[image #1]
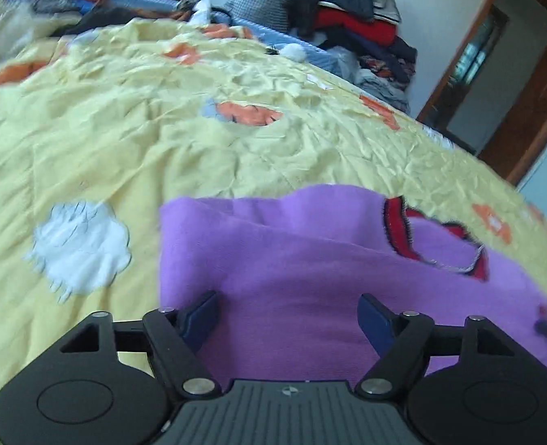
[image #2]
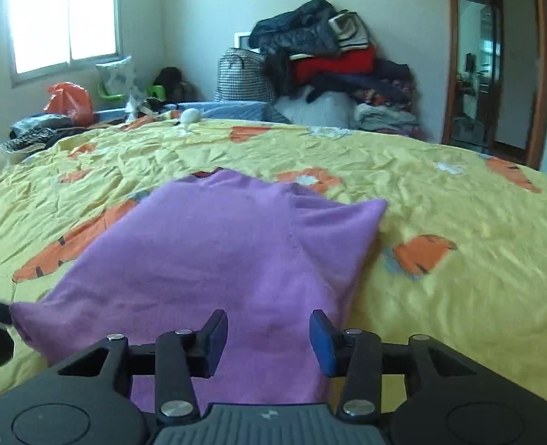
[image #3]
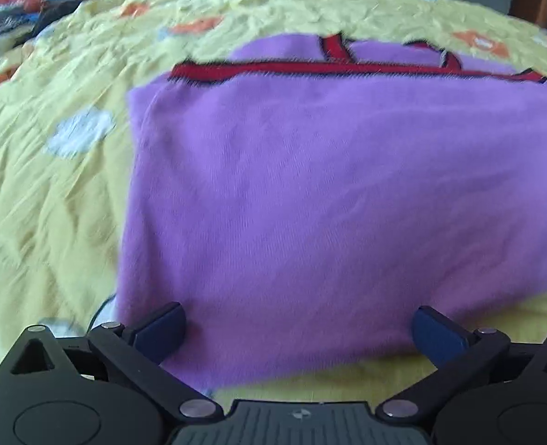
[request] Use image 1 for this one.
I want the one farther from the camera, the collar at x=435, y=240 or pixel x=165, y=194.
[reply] Of the collar at x=435, y=240 and pixel x=165, y=194, the one sitting further away is the collar at x=435, y=240.
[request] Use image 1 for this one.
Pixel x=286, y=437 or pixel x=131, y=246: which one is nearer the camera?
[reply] Between pixel x=286, y=437 and pixel x=131, y=246, the one that comes first in depth is pixel x=286, y=437.
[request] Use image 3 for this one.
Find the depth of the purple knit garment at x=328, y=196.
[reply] Looking through the camera, the purple knit garment at x=328, y=196 is about 19.1 cm away.
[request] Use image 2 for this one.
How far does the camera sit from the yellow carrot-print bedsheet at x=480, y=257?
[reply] The z-distance from the camera to the yellow carrot-print bedsheet at x=480, y=257 is 25.3 cm.
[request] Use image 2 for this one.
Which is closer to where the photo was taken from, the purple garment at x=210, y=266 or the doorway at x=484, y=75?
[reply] Depth-wise, of the purple garment at x=210, y=266 and the doorway at x=484, y=75, the nearer is the purple garment.
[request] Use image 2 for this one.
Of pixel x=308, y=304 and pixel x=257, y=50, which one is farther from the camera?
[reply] Given pixel x=257, y=50 and pixel x=308, y=304, the farther one from the lens is pixel x=257, y=50.
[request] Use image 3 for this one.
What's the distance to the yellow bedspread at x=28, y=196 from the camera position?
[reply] From the look of it, the yellow bedspread at x=28, y=196 is 20.3 cm from the camera.
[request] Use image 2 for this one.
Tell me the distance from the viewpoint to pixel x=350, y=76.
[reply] Pixel x=350, y=76 is at a depth of 180.3 cm.
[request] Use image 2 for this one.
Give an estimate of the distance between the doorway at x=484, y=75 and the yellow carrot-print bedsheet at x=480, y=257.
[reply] The straight-line distance between the doorway at x=484, y=75 and the yellow carrot-print bedsheet at x=480, y=257 is 421.0 cm.
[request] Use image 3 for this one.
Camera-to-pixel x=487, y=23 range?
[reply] From the look of it, pixel x=487, y=23 is 51.4 cm from the camera.
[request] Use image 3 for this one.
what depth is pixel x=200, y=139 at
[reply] The distance from the camera to pixel x=200, y=139 is 21.7 cm.
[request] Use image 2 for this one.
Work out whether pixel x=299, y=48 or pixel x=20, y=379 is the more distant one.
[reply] Comparing pixel x=20, y=379 and pixel x=299, y=48, the more distant object is pixel x=299, y=48.
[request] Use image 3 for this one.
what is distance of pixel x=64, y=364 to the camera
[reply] Looking through the camera, pixel x=64, y=364 is about 7.1 cm away.
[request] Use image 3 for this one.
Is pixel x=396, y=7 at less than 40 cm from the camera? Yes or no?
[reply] no
